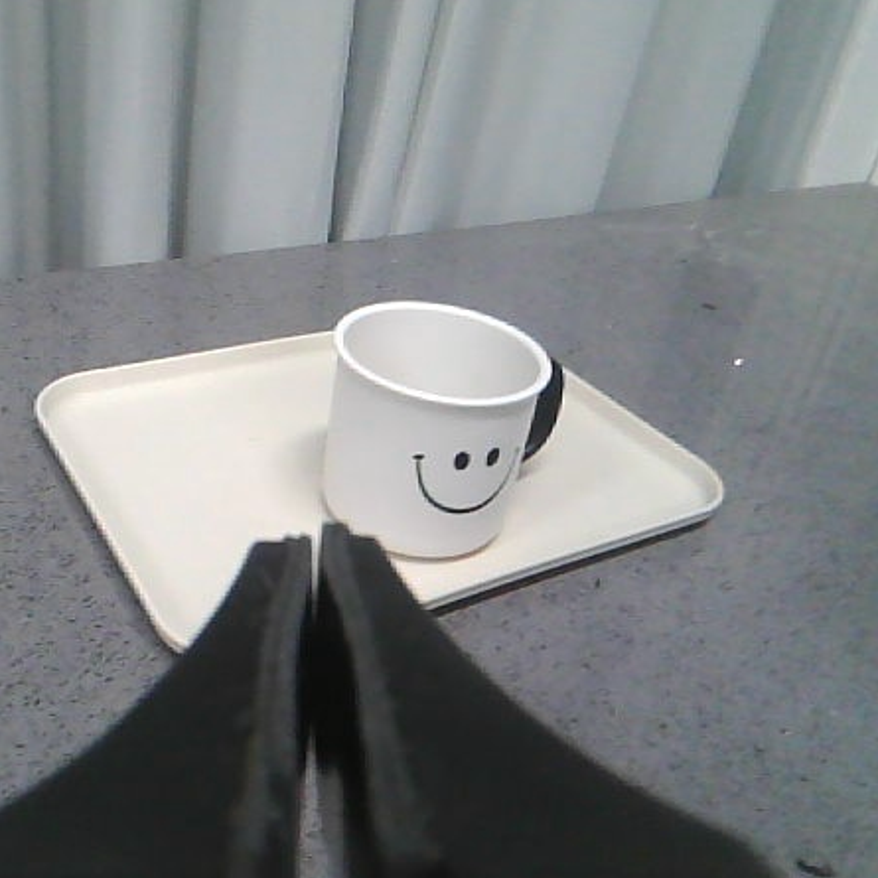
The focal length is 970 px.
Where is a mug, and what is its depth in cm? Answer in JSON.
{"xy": [435, 427], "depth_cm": 38.1}
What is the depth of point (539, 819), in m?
0.062
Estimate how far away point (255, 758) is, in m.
0.071
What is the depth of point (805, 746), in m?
0.358
